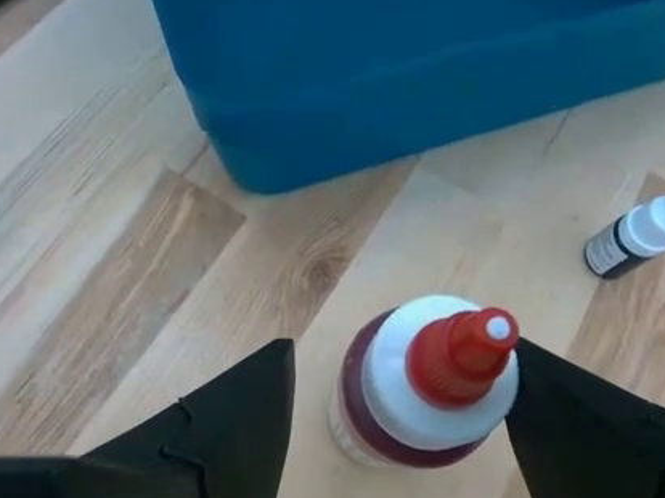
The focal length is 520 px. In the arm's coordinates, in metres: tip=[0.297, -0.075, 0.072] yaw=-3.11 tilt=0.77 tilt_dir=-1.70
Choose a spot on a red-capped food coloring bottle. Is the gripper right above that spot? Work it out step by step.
Red-capped food coloring bottle: at (423, 386)
Going straight down, the gripper lands at: (402, 364)
Error right in the picture ≈ 0.001 m
Error up in the picture ≈ -0.008 m
Picture right, in the arm's axes = (cos(yaw), sin(yaw)) = (cos(-3.11), sin(-3.11)) = (-1.000, -0.032)
Picture up, in the arm's axes = (-sin(yaw), cos(yaw)) = (0.032, -1.000)
Move = error right · picture right + error up · picture up = 0.001 · (-1.000, -0.032) + (-0.008) · (0.032, -1.000) = (-0.001, 0.008) m
Target = tip + move = (0.297, -0.075) + (-0.001, 0.008) = (0.296, -0.067) m
Length of the move = √((-0.001)² + 0.008²) = 0.008 m
Lined up (within 0.02 m)? 0.008 < 0.02, so yes
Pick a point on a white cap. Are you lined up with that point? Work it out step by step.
White cap: at (638, 235)
Going straight down, the gripper lands at: (402, 364)
Error right in the picture ≈ 0.097 m
Error up in the picture ≈ 0.058 m
Picture right, in the arm's axes = (cos(yaw), sin(yaw)) = (cos(-3.11), sin(-3.11)) = (-1.000, -0.032)
Picture up, in the arm's axes = (-sin(yaw), cos(yaw)) = (0.032, -1.000)
Move = error right · picture right + error up · picture up = 0.097 · (-1.000, -0.032) + 0.058 · (0.032, -1.000) = (-0.095, -0.061) m
Target = tip + move = (0.297, -0.075) + (-0.095, -0.061) = (0.202, -0.136) m
Length of the move = √((-0.095)² + (-0.061)²) = 0.113 m
Lined up (within 0.02 m)? 0.113 ≥ 0.02, so no
